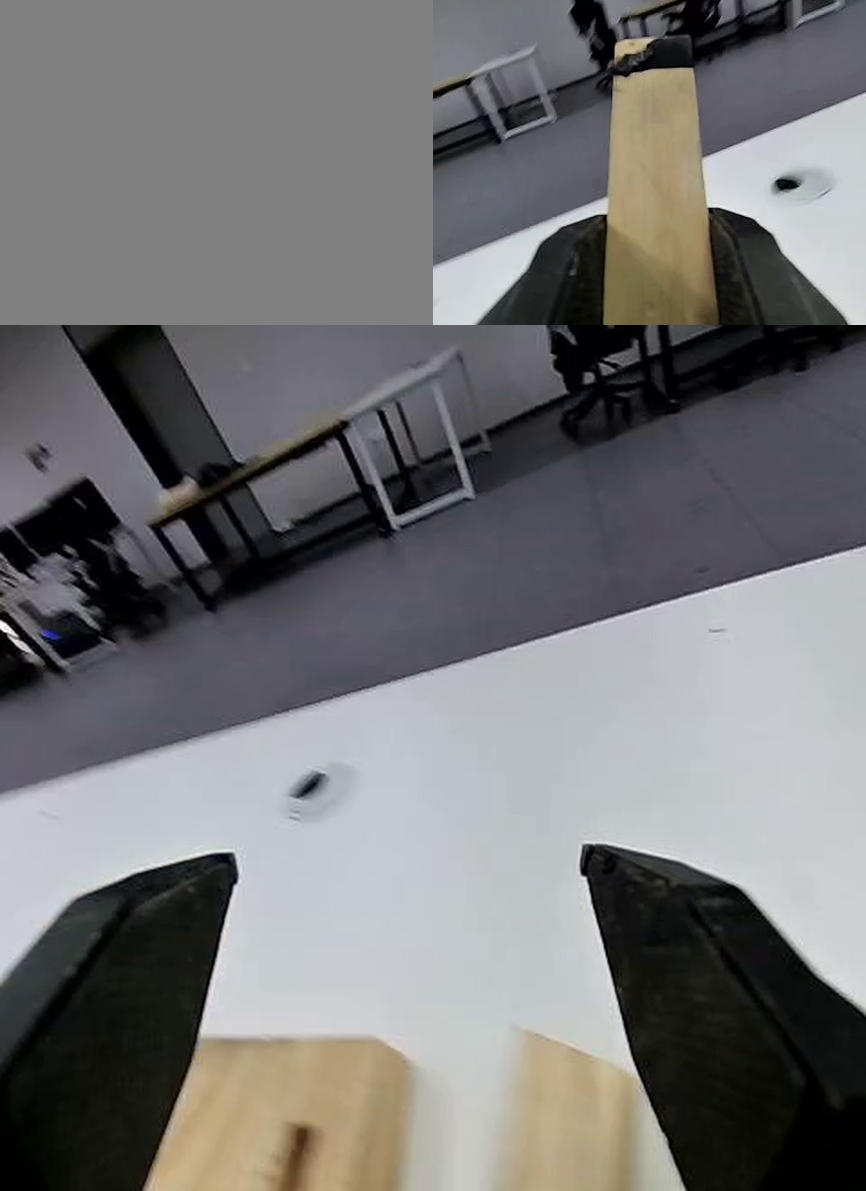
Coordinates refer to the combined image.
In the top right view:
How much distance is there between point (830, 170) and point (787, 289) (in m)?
0.310

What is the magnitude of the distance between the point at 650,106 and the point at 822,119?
1.215ft

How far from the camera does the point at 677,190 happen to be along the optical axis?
9.6 centimetres

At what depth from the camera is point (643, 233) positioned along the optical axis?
0.088 meters

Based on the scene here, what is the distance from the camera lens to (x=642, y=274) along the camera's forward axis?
0.267ft

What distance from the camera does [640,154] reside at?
104mm

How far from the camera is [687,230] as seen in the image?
0.288ft

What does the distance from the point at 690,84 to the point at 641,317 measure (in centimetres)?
7.5

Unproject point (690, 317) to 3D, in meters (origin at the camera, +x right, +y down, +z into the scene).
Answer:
(0.009, 0.035, 0.075)

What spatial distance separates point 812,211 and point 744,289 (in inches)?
10.18

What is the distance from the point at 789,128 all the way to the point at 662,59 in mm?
344

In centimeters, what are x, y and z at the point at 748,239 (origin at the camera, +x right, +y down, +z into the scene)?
(2.1, 1.6, 7.2)

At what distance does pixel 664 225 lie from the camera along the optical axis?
3.50 inches

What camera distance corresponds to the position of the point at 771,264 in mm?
64

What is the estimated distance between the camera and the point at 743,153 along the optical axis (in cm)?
40.6

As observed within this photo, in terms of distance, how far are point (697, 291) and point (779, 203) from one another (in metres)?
0.255

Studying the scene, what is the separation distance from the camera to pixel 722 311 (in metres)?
0.075

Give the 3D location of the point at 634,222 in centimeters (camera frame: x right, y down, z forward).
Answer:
(-0.4, 1.6, 9.0)
